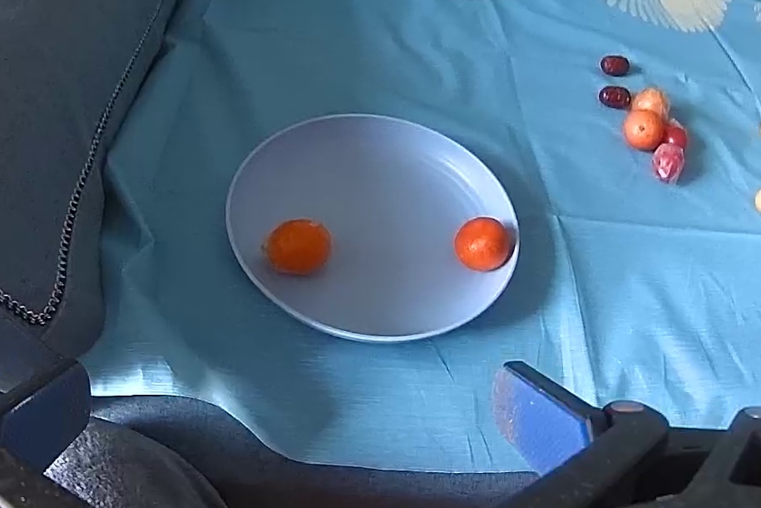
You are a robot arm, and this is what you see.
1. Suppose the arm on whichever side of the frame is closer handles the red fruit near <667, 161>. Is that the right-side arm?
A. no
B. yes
B.
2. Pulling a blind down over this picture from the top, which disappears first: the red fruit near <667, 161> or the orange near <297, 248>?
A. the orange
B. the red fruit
B.
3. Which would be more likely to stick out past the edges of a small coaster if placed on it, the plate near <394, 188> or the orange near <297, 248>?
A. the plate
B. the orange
A.
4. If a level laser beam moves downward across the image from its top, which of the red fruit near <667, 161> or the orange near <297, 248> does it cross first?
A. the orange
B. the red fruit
B.
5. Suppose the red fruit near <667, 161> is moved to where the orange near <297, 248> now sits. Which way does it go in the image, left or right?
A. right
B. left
B.
